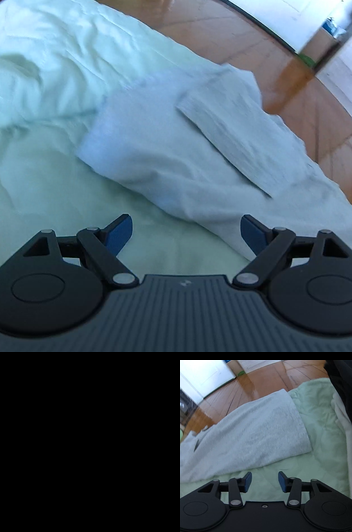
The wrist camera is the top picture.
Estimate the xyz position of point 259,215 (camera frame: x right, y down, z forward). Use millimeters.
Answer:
(95, 45, 223)

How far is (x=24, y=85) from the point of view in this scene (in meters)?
0.135

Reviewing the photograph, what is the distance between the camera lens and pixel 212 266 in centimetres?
17.8

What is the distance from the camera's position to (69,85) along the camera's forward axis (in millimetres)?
169

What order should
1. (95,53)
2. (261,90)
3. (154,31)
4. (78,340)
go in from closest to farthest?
(78,340), (95,53), (154,31), (261,90)

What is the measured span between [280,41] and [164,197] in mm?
1253

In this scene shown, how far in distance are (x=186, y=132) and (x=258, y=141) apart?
11.3cm

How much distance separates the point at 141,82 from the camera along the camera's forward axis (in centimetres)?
22.8

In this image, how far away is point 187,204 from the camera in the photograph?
0.191m

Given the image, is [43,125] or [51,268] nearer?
[51,268]

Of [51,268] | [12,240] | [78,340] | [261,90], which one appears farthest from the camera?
[261,90]

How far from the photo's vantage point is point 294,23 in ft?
2.716

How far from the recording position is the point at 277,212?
9.27 inches

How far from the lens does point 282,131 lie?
0.318 metres

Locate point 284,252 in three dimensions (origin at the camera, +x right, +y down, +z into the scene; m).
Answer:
(0.044, 0.032, 0.074)

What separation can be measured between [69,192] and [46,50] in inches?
5.61

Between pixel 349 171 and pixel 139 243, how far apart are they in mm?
713

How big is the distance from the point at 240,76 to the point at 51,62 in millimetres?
295

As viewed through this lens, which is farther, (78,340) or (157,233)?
(157,233)

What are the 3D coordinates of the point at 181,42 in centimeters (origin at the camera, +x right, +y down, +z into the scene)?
(1.1, -33.6, 45.4)

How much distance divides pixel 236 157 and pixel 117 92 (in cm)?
15.9

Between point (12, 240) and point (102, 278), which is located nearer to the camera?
point (102, 278)

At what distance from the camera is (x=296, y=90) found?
0.612 meters
